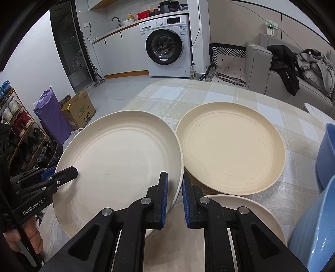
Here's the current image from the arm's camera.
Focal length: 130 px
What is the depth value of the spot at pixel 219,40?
about 1.33 m
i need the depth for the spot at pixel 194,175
about 0.17 m
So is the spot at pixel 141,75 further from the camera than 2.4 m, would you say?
no
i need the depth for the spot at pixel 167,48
about 1.29 m
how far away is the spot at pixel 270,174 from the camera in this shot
about 0.15 m
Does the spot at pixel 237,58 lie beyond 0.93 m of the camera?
yes
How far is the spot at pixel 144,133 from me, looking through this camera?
about 0.18 m
